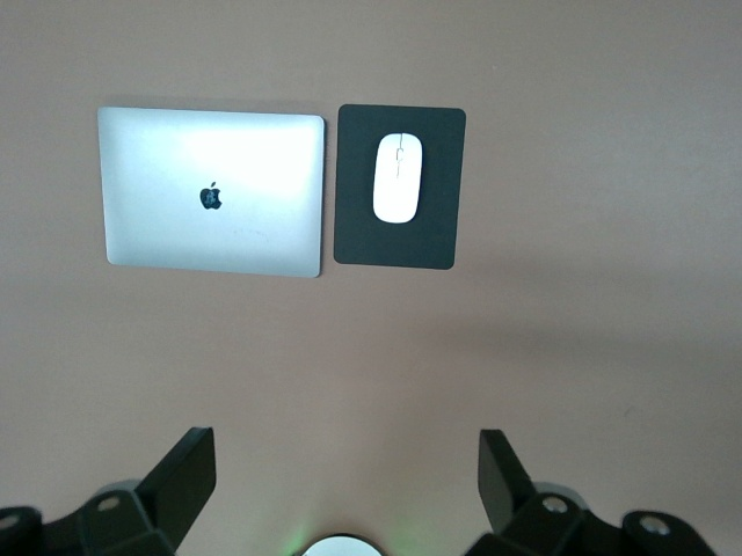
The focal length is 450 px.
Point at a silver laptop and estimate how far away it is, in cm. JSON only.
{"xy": [210, 190], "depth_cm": 60.1}
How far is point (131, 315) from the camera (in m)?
0.649
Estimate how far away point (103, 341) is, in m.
0.659
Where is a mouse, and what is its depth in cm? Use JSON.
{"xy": [398, 170], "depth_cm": 57.3}
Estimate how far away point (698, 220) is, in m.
0.584
